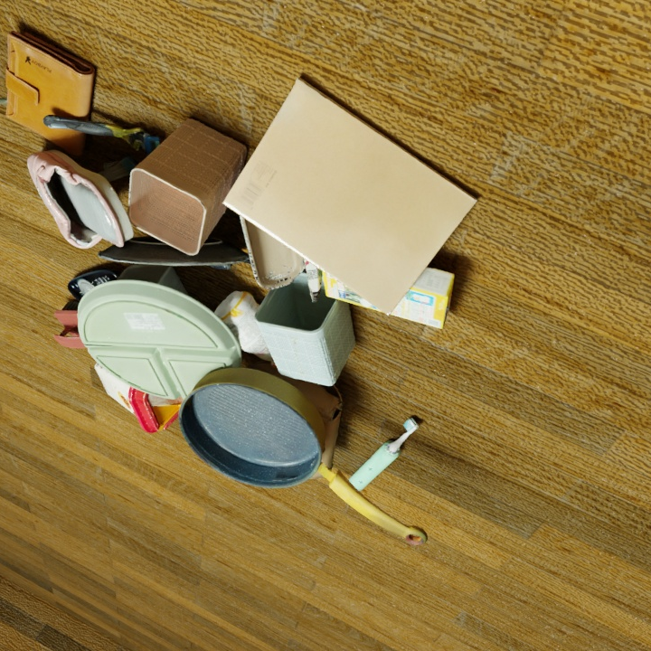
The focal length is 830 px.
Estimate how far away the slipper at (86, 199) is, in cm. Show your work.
Edges: (60, 151), (112, 244)
True span parallel to the image plane ~ 12.8 cm
Span in the image = sqrt((112 - 60)**2 + (244 - 151)**2) = 107 px
Depth = focal length * true span / span in the image = 830 * 12.8 / 107 = 99.3 cm
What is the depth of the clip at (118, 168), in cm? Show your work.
Edges: (100, 174), (136, 162)
True span parallel to the image plane ~ 4.7 cm
Span in the image = sqrt((136 - 100)**2 + (174 - 162)**2) = 38 px
Depth = focal length * true span / span in the image = 830 * 4.7 / 38 = 102.7 cm
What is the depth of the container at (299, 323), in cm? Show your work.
Edges: (303, 273), (303, 381)
True span parallel to the image plane ~ 13.1 cm
Span in the image = 381 - 273 = 108 px
Depth = focal length * true span / span in the image = 830 * 13.1 / 108 = 100.7 cm
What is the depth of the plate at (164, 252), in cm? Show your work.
Edges: (99, 252), (249, 258)
True span parallel to the image plane ~ 17.7 cm
Span in the image = sqrt((249 - 99)**2 + (258 - 252)**2) = 150 px
Depth = focal length * true span / span in the image = 830 * 17.7 / 150 = 97.9 cm
